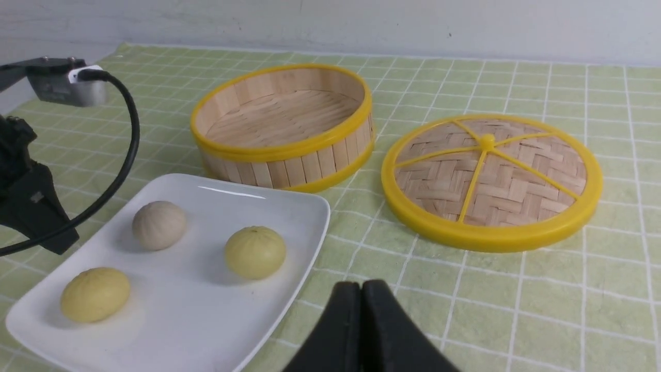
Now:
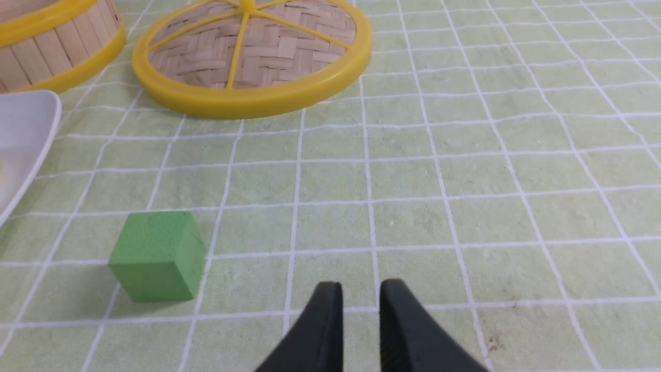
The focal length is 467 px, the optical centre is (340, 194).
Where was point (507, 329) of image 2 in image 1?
out of view
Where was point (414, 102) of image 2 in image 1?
[639, 272]
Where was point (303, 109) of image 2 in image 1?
[524, 253]
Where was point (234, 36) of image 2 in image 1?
[471, 172]
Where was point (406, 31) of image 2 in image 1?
[639, 182]
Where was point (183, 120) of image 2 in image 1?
[415, 239]
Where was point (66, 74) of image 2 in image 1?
[330, 176]
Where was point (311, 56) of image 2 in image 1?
[540, 203]
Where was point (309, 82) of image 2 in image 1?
[534, 230]
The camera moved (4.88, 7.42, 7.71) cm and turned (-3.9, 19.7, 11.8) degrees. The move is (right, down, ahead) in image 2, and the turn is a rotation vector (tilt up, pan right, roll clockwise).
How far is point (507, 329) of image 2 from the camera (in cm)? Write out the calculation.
Match in image 1: out of view, so can't triangulate
Depth by eye ≈ 23.8 cm
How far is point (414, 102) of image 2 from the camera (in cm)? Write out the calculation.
Match in image 1: (639, 272)
Lens distortion: small
Corrected for the turn = (639, 272) rotated by (3.9, -19.7, -11.8) degrees = (452, 192)
Disparity in y = 192 − 102 = 90 px
Pixels from centre = 192 − 194 = -2 px
Depth = (focal length × move down − pixels from centre × move ahead) / disparity = (467 × 7.42 − (-2) × 7.71) / 90 = (3465.14 − (-15.42)) / 90 = 3480.56 / 90 = 38.7 cm
